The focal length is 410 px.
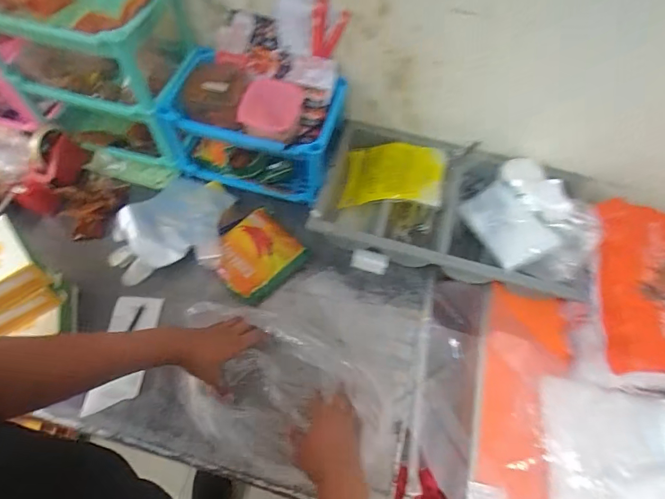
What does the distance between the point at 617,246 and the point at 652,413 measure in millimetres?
283

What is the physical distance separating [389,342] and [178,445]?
380 mm

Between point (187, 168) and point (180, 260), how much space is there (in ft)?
0.682

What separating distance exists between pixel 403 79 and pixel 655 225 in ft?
1.644

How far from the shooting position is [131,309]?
0.735 meters

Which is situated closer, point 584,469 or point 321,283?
point 584,469

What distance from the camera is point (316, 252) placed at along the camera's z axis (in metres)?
0.806

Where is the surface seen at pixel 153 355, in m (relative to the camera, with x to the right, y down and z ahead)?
(-0.242, 0.143, 0.550)

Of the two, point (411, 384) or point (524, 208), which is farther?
point (524, 208)

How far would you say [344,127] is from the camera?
2.805 ft

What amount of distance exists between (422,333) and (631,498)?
367mm

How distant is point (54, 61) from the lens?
71.8 cm

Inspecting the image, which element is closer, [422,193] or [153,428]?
[153,428]

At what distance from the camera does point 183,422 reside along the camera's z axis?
640 mm

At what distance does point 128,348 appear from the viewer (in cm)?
53.7

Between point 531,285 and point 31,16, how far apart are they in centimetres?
91.0

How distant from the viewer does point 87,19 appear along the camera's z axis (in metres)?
0.701

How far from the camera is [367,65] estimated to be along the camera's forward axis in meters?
0.745

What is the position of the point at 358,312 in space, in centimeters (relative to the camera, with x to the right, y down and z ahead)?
(4.9, 11.8, 75.6)

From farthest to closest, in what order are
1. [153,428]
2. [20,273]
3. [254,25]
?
[254,25] > [153,428] > [20,273]

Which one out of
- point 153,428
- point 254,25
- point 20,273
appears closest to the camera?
point 20,273

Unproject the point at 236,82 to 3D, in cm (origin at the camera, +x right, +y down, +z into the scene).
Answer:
(-17.3, -30.3, 73.7)

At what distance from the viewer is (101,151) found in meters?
0.842
